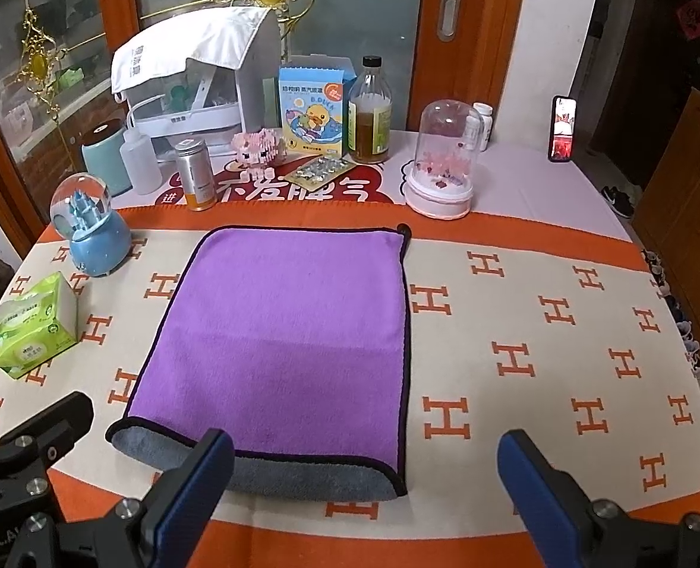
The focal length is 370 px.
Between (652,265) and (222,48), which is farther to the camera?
(652,265)

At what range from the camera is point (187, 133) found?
60.9 cm

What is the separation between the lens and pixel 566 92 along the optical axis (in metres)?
0.63

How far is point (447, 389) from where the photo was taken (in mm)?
349

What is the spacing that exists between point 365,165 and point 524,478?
0.61 m

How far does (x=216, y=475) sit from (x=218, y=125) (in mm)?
651

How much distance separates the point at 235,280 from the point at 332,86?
36.6cm

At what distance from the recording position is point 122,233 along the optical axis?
456 mm

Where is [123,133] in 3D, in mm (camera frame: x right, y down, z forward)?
(-398, -280, 516)

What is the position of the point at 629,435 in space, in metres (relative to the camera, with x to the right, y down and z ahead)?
(0.323, 0.164, 0.299)

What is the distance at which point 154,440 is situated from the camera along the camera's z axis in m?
0.28

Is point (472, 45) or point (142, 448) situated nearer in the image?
point (142, 448)

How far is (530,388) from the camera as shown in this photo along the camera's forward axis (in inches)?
13.69

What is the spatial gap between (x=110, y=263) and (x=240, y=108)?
35.2 centimetres

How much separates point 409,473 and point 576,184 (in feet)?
2.25

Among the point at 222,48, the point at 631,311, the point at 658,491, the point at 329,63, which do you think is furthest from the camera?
the point at 329,63

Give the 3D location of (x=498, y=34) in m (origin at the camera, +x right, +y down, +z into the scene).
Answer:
(0.284, -0.514, 0.560)

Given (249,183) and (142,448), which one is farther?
(249,183)

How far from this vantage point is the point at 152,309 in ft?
1.36

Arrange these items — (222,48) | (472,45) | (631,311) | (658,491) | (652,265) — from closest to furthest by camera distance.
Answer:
1. (658,491)
2. (631,311)
3. (222,48)
4. (472,45)
5. (652,265)

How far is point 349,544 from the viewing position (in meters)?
0.25

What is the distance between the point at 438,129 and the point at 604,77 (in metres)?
3.11

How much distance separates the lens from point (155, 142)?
0.64m
